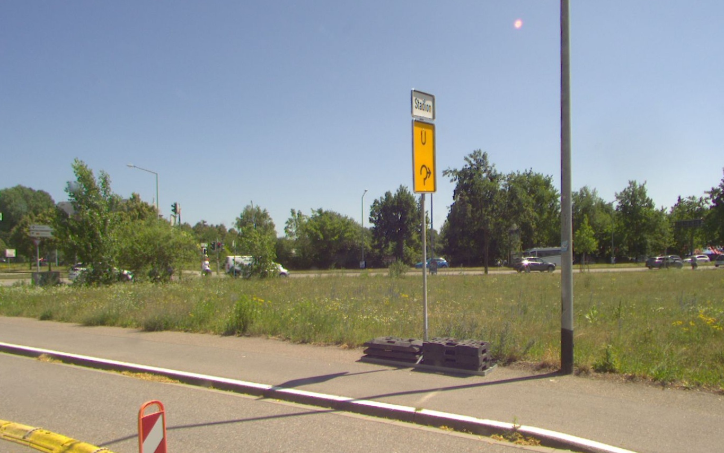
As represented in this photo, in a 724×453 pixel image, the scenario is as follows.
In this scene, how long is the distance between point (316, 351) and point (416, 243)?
7082 centimetres

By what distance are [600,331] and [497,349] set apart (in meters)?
3.01

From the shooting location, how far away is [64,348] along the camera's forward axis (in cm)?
911

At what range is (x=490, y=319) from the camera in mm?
10881

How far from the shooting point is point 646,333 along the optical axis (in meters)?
8.35

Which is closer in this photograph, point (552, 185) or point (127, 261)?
point (127, 261)

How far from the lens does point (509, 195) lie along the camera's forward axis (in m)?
45.6

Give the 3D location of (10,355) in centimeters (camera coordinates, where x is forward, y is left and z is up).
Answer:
(920, 601, -214)

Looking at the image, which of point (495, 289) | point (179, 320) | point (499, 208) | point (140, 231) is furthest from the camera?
point (499, 208)

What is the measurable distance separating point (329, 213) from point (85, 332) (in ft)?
193

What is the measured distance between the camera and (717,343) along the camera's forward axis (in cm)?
747

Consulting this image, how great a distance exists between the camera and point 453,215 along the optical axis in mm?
45342

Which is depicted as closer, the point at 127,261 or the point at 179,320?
the point at 179,320

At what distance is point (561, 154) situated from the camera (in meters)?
6.23

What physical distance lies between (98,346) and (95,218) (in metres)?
19.2

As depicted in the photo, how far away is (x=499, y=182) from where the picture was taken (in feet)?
150

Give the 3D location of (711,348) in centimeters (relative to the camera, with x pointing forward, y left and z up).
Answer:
(692, -490, -163)

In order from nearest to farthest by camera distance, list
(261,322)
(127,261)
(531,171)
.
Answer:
(261,322) < (127,261) < (531,171)

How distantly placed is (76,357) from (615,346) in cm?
834

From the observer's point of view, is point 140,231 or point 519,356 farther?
point 140,231

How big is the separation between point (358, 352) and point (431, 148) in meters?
3.15

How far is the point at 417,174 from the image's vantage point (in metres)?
6.89

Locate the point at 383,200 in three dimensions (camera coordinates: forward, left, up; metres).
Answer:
(70.62, -3.07, 3.37)
